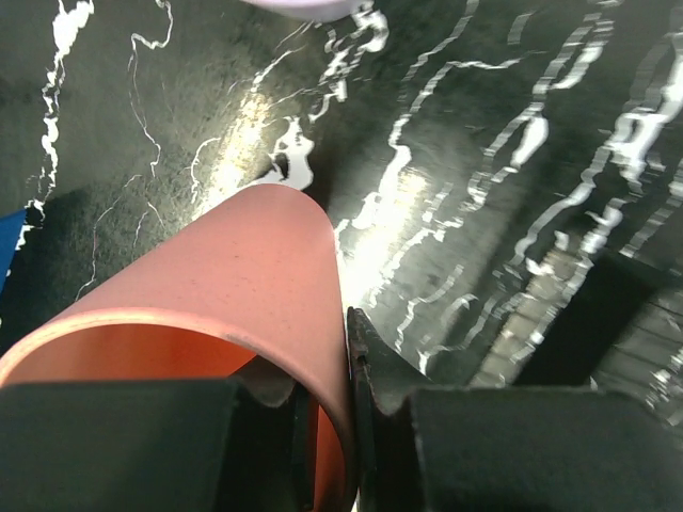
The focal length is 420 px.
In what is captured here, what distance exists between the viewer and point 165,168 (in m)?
0.229

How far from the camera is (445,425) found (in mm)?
37

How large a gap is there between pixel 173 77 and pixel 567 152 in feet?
0.698

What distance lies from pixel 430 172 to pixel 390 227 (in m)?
0.038

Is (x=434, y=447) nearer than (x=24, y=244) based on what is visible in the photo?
Yes

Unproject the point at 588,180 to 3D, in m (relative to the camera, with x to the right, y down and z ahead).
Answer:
(0.138, -0.044, 0.232)

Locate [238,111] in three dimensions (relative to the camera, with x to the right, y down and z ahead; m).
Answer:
(-0.055, -0.078, 0.218)

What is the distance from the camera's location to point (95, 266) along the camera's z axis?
0.823 ft

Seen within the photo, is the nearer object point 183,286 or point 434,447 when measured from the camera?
point 434,447

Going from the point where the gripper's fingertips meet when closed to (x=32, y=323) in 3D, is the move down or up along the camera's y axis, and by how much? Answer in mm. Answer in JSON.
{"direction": "down", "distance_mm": 22}

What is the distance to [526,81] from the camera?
212mm

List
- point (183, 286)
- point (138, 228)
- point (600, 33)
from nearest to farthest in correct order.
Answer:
point (183, 286) < point (600, 33) < point (138, 228)

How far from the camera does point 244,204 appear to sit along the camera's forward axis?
0.154 metres

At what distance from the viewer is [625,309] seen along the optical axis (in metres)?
0.199

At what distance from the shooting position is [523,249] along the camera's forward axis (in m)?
0.247

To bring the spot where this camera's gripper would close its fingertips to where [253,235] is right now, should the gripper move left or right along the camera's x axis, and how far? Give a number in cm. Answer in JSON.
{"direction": "left", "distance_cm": 2.4}

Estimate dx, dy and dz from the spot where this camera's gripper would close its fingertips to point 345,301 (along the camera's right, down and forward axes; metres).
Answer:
(0.003, 0.007, 0.111)

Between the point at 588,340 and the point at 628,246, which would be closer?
the point at 588,340

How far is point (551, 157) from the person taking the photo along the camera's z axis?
22.7cm

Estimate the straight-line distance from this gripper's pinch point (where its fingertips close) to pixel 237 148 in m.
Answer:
0.123

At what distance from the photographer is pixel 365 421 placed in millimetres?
78

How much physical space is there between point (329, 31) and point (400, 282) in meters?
0.143

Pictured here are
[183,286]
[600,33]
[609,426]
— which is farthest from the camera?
[600,33]

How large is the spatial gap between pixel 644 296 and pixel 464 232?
0.303 feet

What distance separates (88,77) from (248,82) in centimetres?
8.2

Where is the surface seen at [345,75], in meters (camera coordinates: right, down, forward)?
(0.001, -0.094, 0.211)

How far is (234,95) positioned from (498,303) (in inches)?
7.74
